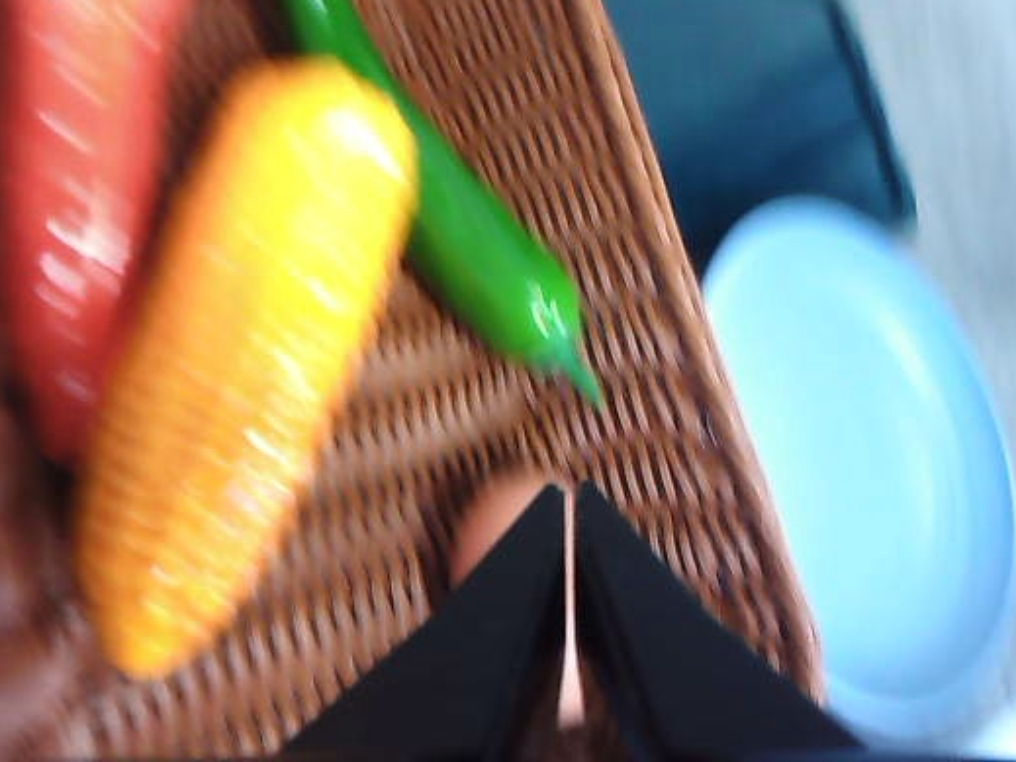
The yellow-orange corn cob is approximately 4.3 centimeters in width.
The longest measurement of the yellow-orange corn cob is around 13.6 centimeters.
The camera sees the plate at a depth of 40.5 centimeters.
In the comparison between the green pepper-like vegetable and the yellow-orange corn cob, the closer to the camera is the yellow-orange corn cob.
